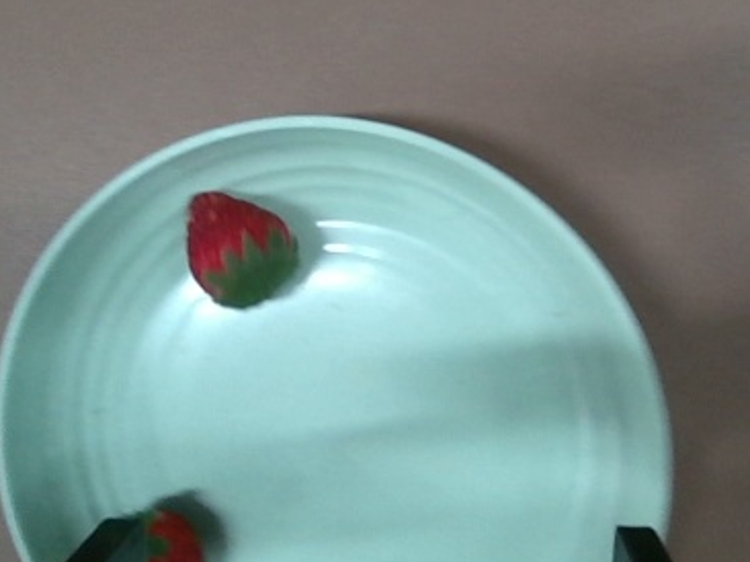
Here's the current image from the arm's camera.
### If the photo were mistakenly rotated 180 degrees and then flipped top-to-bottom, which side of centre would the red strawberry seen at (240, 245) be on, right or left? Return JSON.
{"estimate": "right"}

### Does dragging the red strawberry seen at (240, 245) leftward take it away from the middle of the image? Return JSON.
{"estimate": "yes"}

